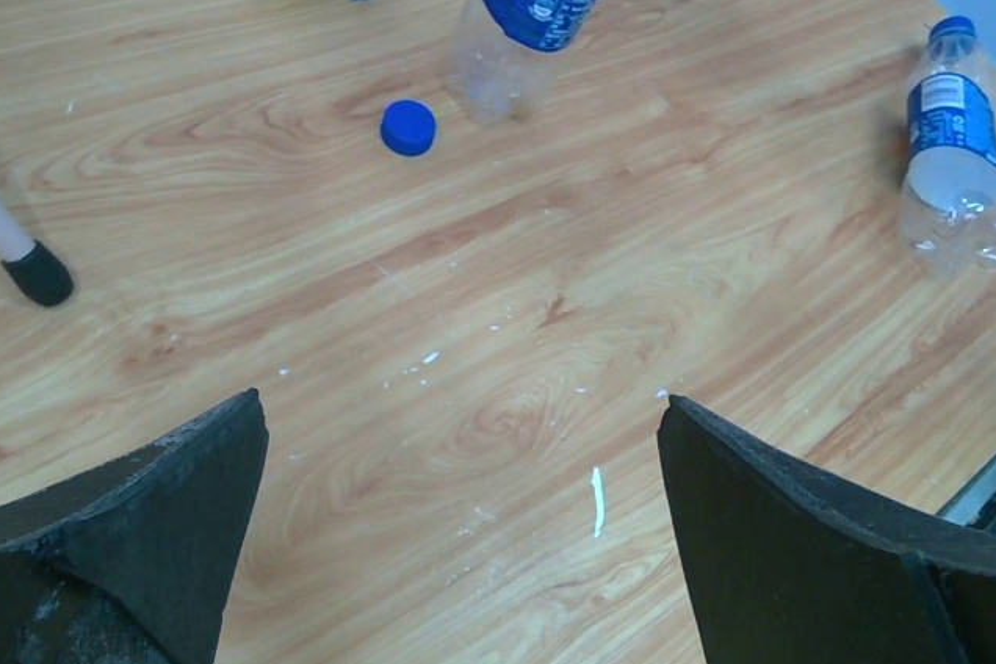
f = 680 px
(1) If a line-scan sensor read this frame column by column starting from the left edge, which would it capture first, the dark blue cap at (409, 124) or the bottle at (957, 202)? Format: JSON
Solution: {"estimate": "the dark blue cap"}
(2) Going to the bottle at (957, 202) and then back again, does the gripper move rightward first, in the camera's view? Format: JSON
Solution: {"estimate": "yes"}
